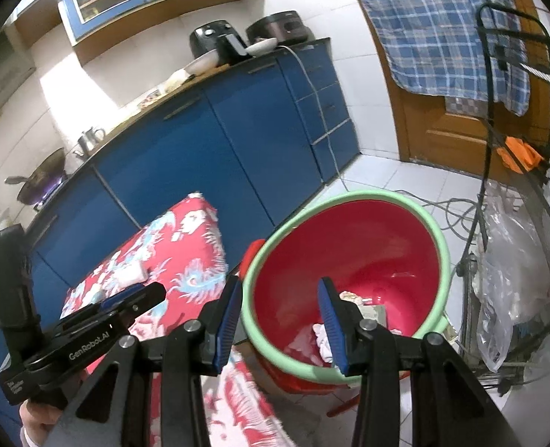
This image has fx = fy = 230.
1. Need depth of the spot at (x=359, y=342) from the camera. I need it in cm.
7.0 cm.
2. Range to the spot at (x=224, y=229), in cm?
94.4 cm.
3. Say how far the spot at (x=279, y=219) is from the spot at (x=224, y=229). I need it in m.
0.296 m.
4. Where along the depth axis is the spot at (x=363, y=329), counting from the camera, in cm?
7.2 cm.
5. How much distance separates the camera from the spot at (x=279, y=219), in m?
1.122 m.
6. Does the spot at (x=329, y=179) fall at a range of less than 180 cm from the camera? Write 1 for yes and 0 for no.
1
